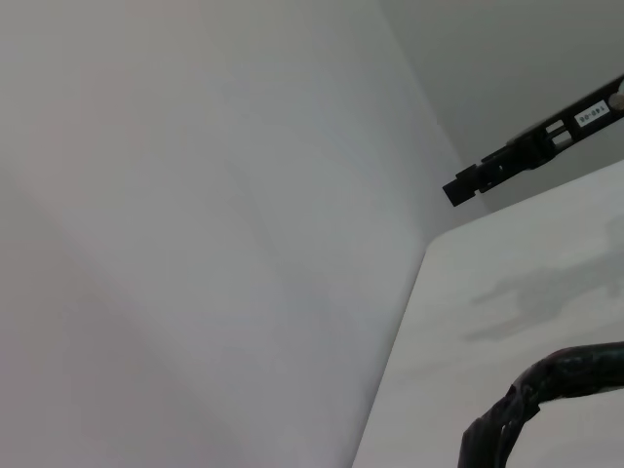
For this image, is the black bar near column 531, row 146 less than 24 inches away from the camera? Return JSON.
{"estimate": true}
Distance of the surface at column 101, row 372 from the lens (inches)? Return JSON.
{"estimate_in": 13.1}
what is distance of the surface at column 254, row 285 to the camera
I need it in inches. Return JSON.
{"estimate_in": 18.2}
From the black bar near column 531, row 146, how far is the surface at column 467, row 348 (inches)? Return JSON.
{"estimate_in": 7.4}
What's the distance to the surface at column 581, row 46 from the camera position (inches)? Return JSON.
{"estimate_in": 32.5}
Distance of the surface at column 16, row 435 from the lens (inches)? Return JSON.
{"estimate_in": 11.1}
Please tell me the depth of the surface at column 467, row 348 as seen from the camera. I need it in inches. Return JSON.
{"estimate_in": 21.1}
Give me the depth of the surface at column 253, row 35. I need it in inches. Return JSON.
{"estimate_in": 22.7}
